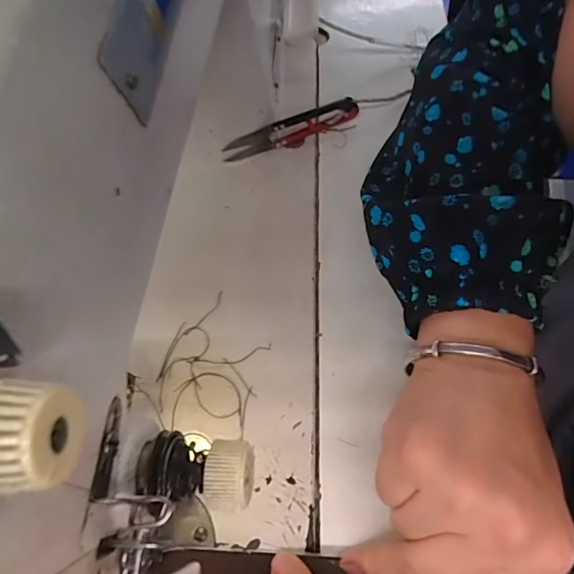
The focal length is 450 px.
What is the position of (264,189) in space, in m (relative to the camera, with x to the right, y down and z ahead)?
(-0.017, -0.073, 0.341)

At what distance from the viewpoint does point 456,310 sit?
21.8 cm

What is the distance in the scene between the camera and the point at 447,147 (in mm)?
252

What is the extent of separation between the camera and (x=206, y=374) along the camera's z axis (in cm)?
28.1

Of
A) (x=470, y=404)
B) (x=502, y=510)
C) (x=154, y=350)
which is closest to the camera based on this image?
(x=502, y=510)

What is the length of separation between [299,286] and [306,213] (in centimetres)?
5.7

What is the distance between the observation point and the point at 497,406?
0.20 meters

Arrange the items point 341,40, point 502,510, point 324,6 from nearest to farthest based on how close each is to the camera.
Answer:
point 502,510 → point 341,40 → point 324,6

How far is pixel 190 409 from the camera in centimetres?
27.4

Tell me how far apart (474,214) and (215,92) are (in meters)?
0.19

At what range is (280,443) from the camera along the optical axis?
0.26m

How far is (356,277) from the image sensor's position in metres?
0.29

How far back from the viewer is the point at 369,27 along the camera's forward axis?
1.566 feet

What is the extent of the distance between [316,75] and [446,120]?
15.5cm

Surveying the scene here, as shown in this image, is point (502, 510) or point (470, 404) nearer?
point (502, 510)

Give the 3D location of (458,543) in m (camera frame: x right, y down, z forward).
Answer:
(0.066, 0.099, 0.175)

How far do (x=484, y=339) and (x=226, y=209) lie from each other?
0.20m

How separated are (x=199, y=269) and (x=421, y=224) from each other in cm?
15.6

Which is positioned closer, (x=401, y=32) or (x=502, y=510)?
(x=502, y=510)

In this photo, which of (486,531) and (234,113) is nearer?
(486,531)

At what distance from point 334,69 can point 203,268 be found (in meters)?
0.20

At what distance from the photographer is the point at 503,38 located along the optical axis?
0.26 m

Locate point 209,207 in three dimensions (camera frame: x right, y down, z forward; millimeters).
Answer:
(-57, -58, 333)
